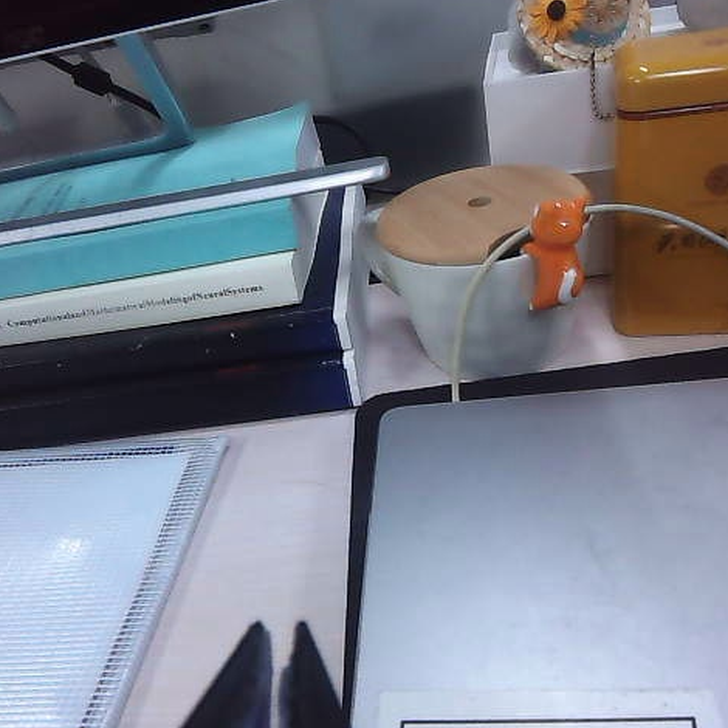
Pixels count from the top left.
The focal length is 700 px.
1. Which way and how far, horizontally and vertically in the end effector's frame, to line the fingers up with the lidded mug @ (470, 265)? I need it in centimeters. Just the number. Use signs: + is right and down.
(5.8, 4.8)
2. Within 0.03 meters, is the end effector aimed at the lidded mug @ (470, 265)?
no
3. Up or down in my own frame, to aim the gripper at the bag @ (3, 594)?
down
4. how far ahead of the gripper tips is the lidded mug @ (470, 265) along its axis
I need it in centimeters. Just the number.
23.0
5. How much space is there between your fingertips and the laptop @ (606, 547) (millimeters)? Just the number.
169
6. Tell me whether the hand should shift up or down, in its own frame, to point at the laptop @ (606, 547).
down
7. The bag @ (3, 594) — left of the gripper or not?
yes
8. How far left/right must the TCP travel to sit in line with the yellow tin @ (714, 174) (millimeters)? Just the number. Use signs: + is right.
166
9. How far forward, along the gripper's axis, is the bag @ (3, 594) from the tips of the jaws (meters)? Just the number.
0.136
